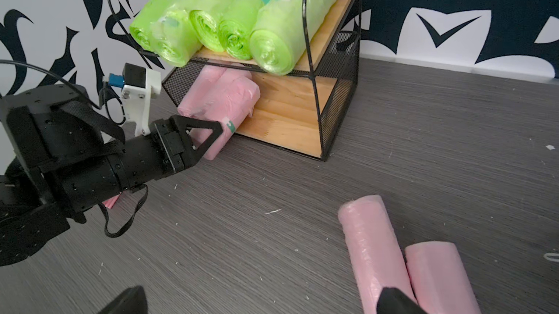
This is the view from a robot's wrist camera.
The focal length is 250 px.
Toward the pink roll seen at (371, 240), the green-labelled roll seen at (209, 10) must move in the image in this vertical direction: down.
Relative to the gripper, the green-labelled roll seen at (209, 10) is on the left.
From the jaws, the pink roll seen at (371, 240) is off to the right as seen in the photo.
